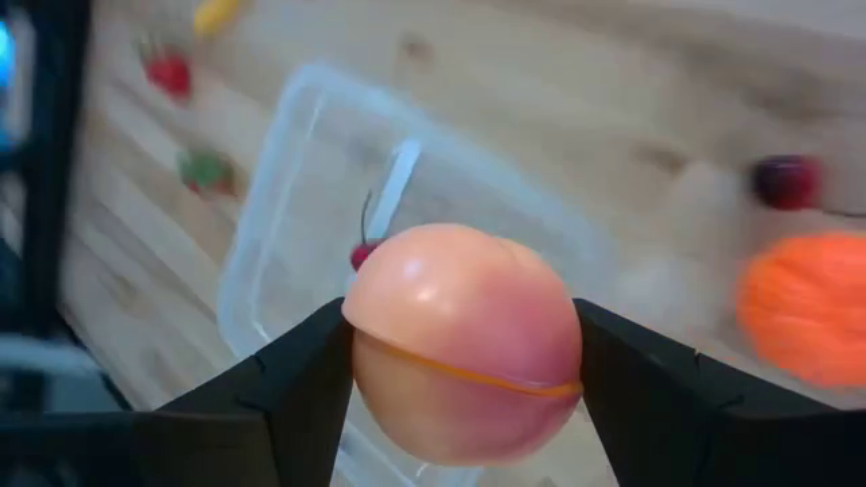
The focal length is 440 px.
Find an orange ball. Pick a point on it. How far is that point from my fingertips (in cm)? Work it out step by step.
Where the fingertips would meet: at (474, 317), depth ≈ 10.9 cm
Orange ball: at (801, 306), depth ≈ 14.3 cm
Ahead = object depth - fingertip depth = 14.3 - 10.9 = 3.4 cm
Right of the fingertips ≈ 11.1 cm
Down from the fingertips ≈ 0.2 cm
Distance = sqrt(ahead^2 + right^2 + down^2) = sqrt(3.4^2 + 11.1^2 + 0.2^2) = 11.6 cm
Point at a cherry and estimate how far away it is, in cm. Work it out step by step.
Pixel: (786, 175)
Edges: (786, 156), (786, 210)
Span in pixels = 210 - 156 = 54 px
Physical span ≈ 1.9 cm
Distance = focal length * physical span / span in pixels = 440 * 1.9 / 54 = 15.5 cm
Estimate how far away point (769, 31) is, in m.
0.167
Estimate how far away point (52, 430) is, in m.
0.034
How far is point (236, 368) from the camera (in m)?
0.069
